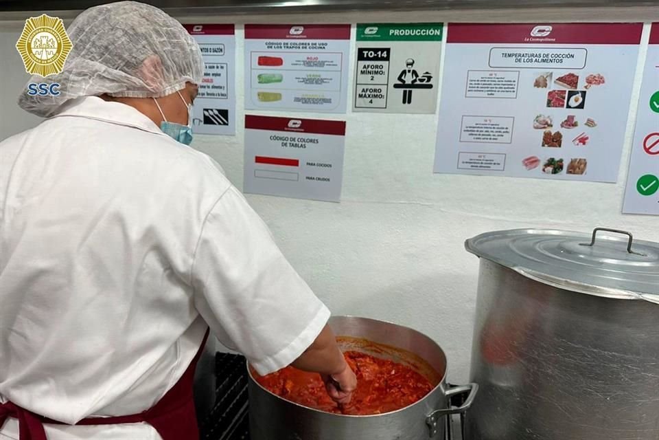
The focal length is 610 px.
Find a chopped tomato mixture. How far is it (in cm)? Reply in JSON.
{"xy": [368, 392], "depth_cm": 125.9}
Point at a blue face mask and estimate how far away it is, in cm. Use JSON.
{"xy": [178, 128], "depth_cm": 111.8}
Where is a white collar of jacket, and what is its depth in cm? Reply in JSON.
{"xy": [108, 113], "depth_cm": 96.5}
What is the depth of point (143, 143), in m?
0.92
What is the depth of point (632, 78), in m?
1.28
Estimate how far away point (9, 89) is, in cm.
171.2
